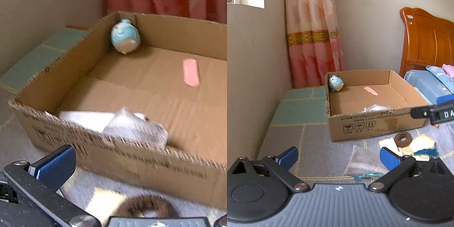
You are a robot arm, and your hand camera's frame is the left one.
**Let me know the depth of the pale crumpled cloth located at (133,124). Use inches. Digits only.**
10.1

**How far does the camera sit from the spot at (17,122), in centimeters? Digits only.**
35.9

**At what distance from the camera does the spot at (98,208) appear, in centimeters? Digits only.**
24.9

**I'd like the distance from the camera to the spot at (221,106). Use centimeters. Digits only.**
30.3

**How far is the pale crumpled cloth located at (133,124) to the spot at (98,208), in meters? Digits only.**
0.095

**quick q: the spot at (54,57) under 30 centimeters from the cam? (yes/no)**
no

